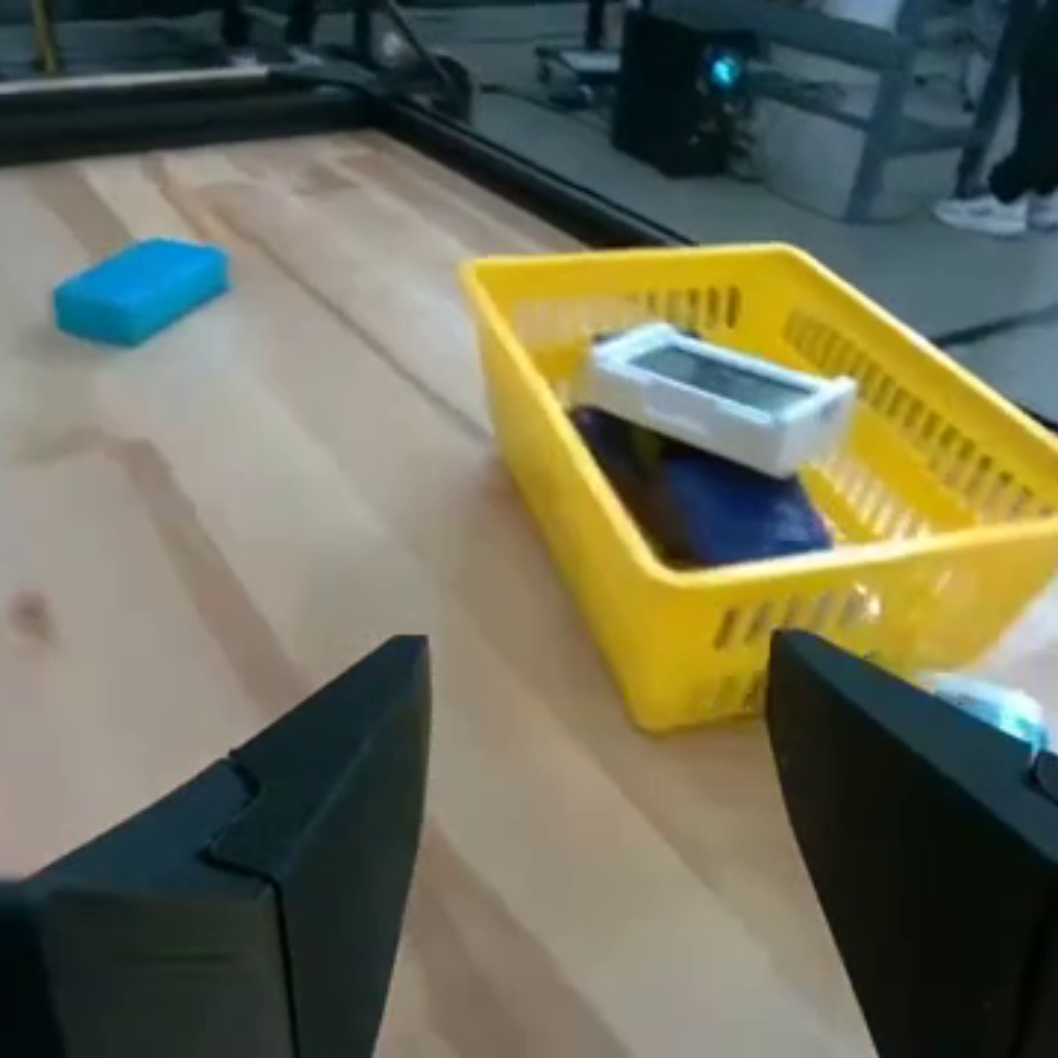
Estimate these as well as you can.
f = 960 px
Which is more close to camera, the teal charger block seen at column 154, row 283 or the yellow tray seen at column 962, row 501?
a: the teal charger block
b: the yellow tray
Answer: b
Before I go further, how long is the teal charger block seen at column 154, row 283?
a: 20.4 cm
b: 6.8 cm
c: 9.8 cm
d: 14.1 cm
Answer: b
